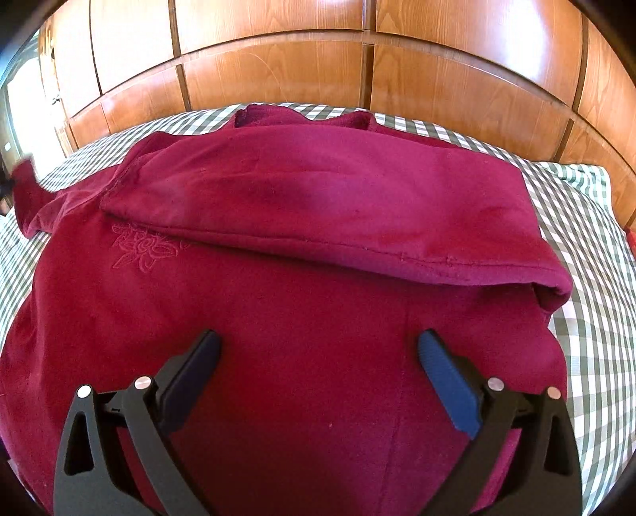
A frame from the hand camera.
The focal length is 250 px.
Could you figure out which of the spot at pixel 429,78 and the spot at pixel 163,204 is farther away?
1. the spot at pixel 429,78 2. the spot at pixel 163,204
1
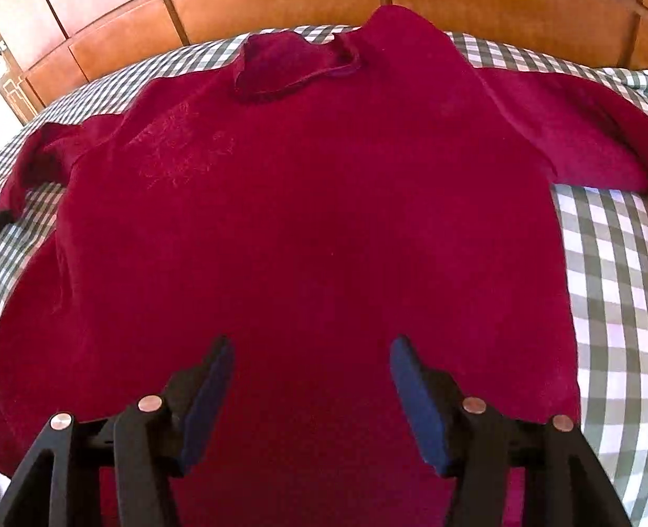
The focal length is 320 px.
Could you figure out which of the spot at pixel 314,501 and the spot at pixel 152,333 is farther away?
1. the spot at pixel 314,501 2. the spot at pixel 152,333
2
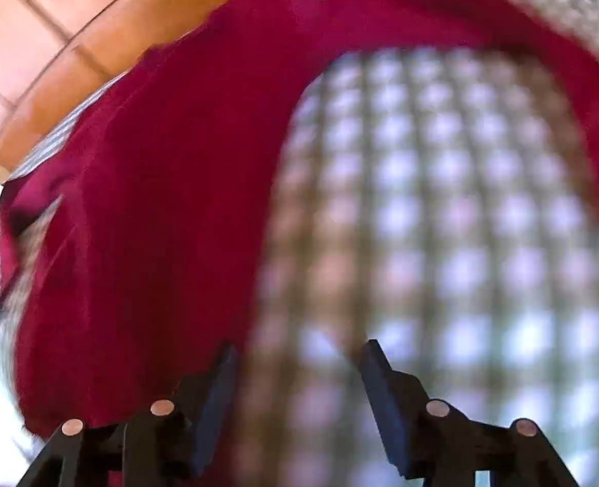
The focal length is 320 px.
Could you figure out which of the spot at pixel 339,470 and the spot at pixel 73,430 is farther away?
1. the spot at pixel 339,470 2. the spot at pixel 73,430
1
